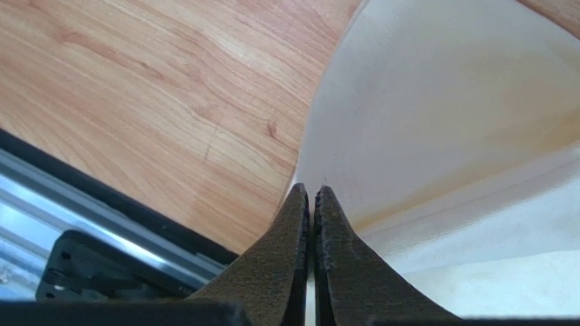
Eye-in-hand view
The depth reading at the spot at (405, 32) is 0.267 m.
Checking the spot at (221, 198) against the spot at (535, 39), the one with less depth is the spot at (535, 39).
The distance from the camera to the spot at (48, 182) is 0.359 m.
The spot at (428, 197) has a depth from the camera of 0.294 m.
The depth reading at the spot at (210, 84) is 0.304 m.
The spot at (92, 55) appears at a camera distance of 0.309 m.
